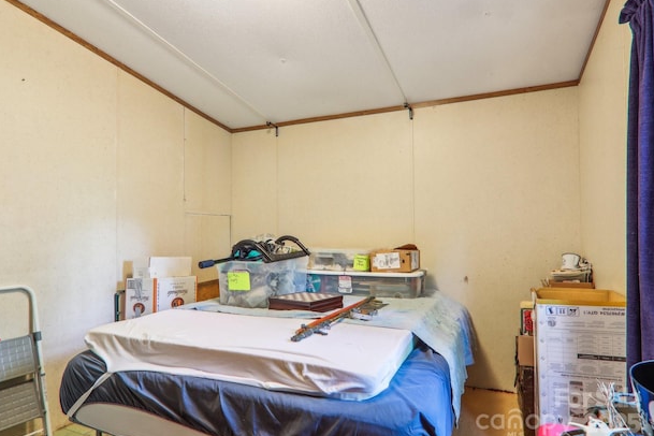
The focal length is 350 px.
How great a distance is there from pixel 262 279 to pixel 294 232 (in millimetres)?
1401

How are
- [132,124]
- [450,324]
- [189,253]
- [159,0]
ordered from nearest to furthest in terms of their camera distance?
[159,0]
[450,324]
[132,124]
[189,253]

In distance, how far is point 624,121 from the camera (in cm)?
175

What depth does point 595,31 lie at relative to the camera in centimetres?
223

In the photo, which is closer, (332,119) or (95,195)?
(95,195)

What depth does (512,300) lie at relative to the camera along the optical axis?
298cm

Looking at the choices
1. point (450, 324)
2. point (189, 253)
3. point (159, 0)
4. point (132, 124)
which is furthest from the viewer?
point (189, 253)

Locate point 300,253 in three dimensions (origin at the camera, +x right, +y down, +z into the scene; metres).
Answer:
(-0.22, 0.29, 2.77)

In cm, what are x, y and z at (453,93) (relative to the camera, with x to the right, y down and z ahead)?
(113, -111, 314)

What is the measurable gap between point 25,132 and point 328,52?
78.4 inches

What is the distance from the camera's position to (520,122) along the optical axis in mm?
3020

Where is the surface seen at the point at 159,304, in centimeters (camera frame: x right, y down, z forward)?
(-128, 66, 262)

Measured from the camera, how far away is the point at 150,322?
1872 mm

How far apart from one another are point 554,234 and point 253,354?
2.67 m

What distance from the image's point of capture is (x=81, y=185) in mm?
2381

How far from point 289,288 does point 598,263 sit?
2.06 metres

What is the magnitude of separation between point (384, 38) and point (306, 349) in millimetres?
2006

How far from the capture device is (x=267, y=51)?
2.46 metres

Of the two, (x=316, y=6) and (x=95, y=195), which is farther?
(x=95, y=195)

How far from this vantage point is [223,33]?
7.37ft

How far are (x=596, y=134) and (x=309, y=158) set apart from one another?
7.95 ft

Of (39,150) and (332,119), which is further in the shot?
(332,119)

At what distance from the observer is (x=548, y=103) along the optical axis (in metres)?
2.94
